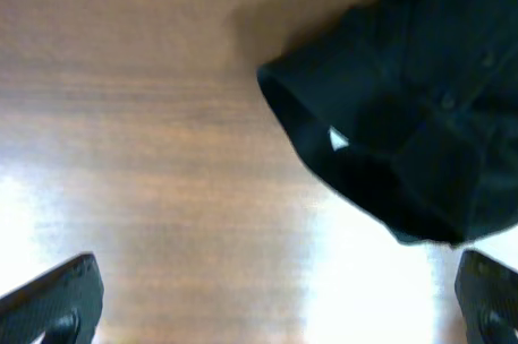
### In the photo, does the black fabric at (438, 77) appear to the left of the hand?
(A) Yes
(B) No
(B) No

### In the approach direction, what's the distance between the fingertips and the black fabric?
(A) 2 centimetres
(B) 5 centimetres
(C) 19 centimetres
(D) 9 centimetres
(C) 19 centimetres

